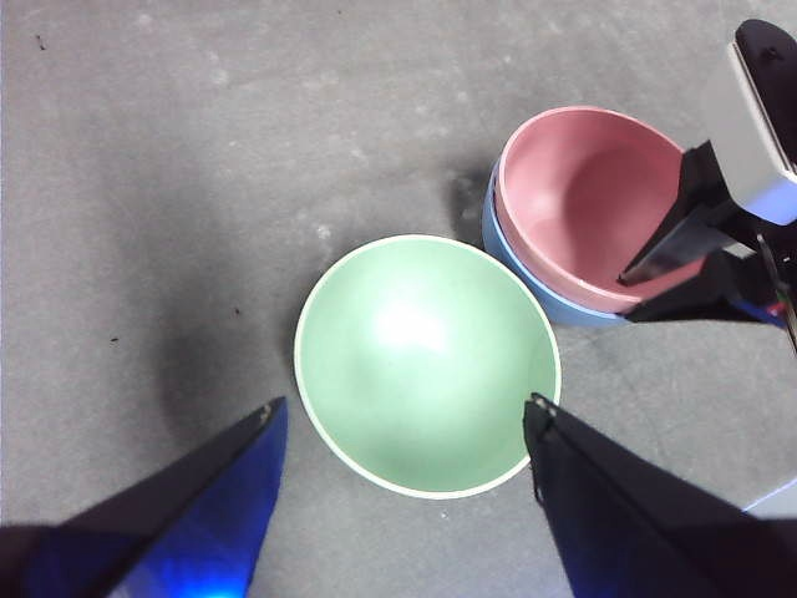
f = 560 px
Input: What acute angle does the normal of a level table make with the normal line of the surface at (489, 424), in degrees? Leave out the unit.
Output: 54
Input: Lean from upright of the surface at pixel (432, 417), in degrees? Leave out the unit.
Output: 65
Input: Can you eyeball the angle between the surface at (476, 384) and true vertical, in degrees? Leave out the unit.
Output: 43
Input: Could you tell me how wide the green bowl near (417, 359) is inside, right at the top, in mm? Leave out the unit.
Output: 139
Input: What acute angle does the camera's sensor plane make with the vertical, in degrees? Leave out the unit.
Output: 63
